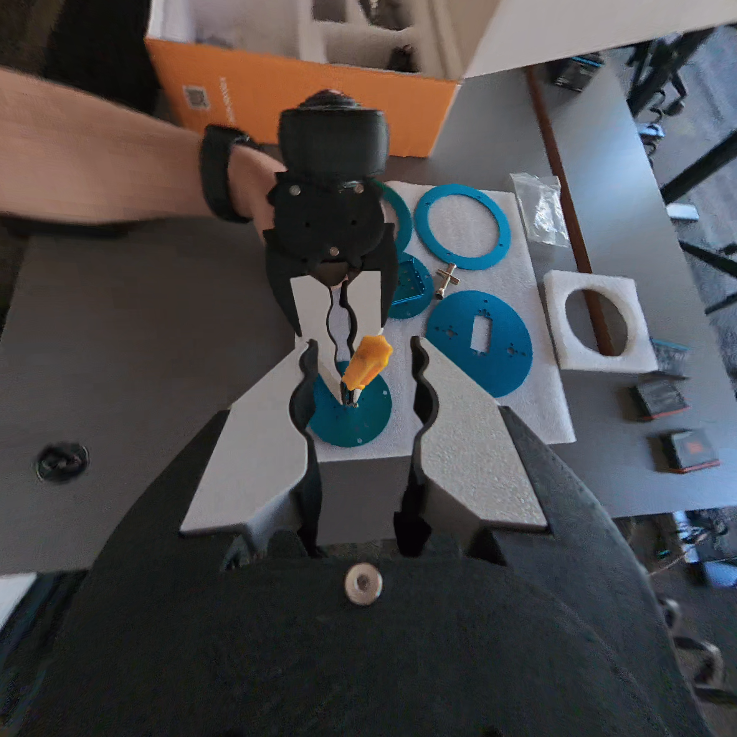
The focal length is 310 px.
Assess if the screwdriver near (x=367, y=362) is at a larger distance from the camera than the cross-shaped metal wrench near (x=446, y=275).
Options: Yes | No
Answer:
No
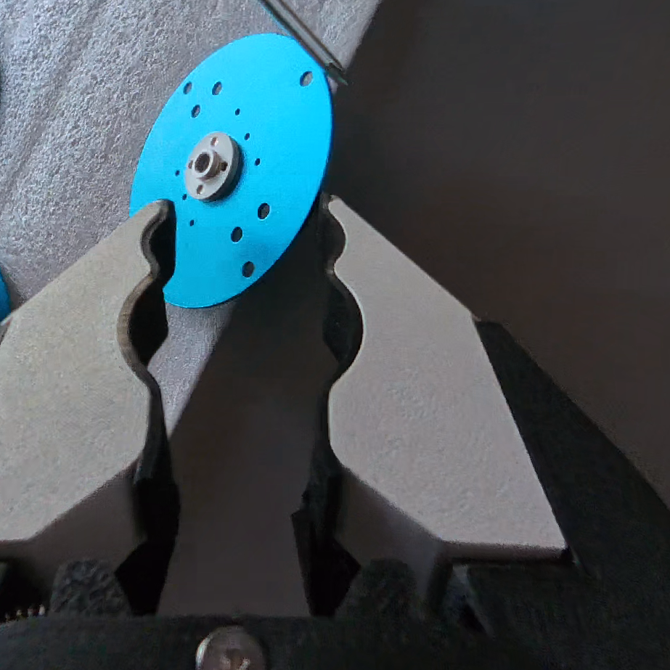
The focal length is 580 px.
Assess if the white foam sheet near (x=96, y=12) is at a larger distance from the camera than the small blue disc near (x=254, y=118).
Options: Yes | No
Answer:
Yes
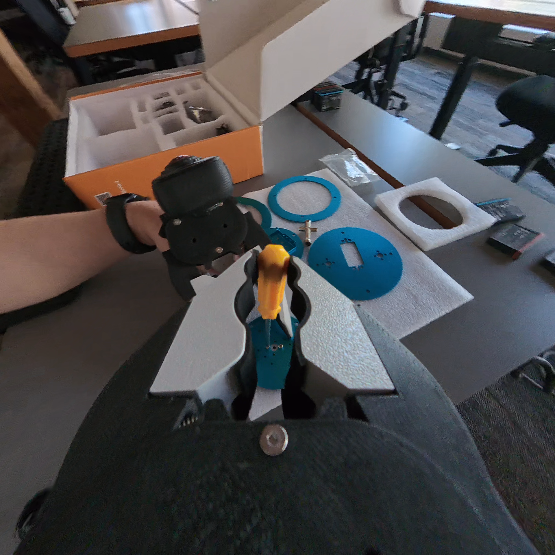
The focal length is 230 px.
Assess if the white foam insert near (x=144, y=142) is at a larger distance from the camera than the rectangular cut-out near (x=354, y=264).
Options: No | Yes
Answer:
Yes
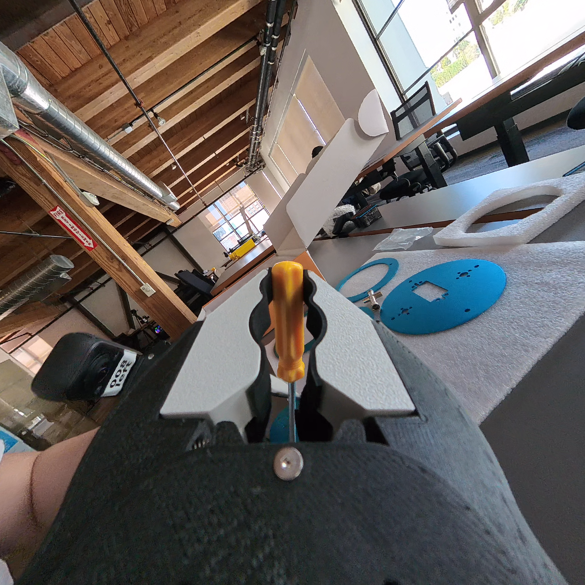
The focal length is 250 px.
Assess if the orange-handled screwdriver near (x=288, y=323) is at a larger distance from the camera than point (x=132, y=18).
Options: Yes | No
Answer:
No
